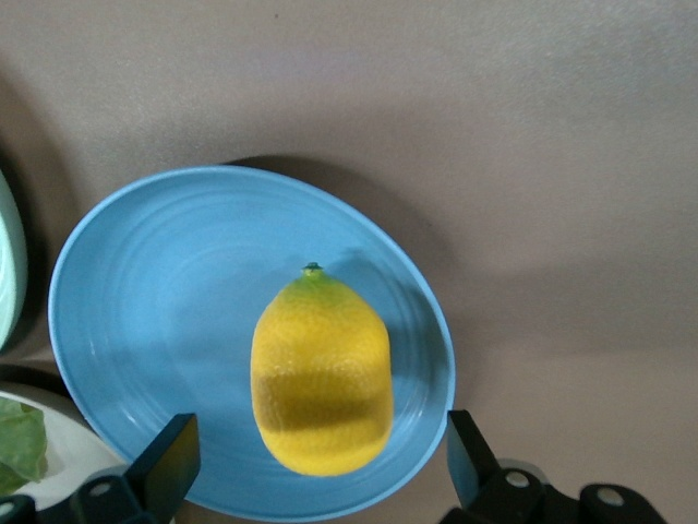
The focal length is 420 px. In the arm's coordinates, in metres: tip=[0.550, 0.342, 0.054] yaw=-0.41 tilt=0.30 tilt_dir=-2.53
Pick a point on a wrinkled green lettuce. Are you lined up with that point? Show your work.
Wrinkled green lettuce: pixel (23, 431)
Spot straight below the gripper: (323, 417)
Gap right in the image ≈ -0.211 m
Gap up in the image ≈ -0.082 m
Image right, in the arm's axes = (cos(yaw), sin(yaw)) = (cos(-0.41), sin(-0.41)) = (0.917, -0.399)
Image up, in the arm's axes = (-sin(yaw), cos(yaw)) = (0.399, 0.917)
Move = gap right × image right + gap up × image up = -0.211 × (0.917, -0.399) + (-0.082) × (0.399, 0.917) = (-0.226, 0.009) m
Target = tip + move = (0.550, 0.342) + (-0.226, 0.009) = (0.324, 0.351) m
Distance to move = √((-0.226)² + 0.009²) = 0.226 m
Lined up (within 0.02 m)? 0.226 ≥ 0.02, so no
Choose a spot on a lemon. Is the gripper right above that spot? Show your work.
Lemon: pixel (321, 344)
Spot straight below the gripper: (323, 417)
Gap right in the image ≈ -0.002 m
Gap up in the image ≈ 0.027 m
Image right, in the arm's axes = (cos(yaw), sin(yaw)) = (cos(-0.41), sin(-0.41)) = (0.917, -0.399)
Image up, in the arm's axes = (-sin(yaw), cos(yaw)) = (0.399, 0.917)
Move = gap right × image right + gap up × image up = -0.002 × (0.917, -0.399) + 0.027 × (0.399, 0.917) = (0.009, 0.026) m
Target = tip + move = (0.550, 0.342) + (0.009, 0.026) = (0.559, 0.368) m
Distance to move = √(0.009² + 0.026²) = 0.028 m
Lined up (within 0.02 m)? 0.028 ≥ 0.02, so no
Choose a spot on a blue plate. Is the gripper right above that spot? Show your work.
Blue plate: pixel (168, 273)
Spot straight below the gripper: (323, 417)
Gap right in the image ≈ -0.089 m
Gap up in the image ≈ 0.034 m
Image right, in the arm's axes = (cos(yaw), sin(yaw)) = (cos(-0.41), sin(-0.41)) = (0.917, -0.399)
Image up, in the arm's axes = (-sin(yaw), cos(yaw)) = (0.399, 0.917)
Move = gap right × image right + gap up × image up = -0.089 × (0.917, -0.399) + 0.034 × (0.399, 0.917) = (-0.068, 0.067) m
Target = tip + move = (0.550, 0.342) + (-0.068, 0.067) = (0.482, 0.409) m
Distance to move = √((-0.068)² + 0.067²) = 0.095 m
Lined up (within 0.02 m)? 0.095 ≥ 0.02, so no
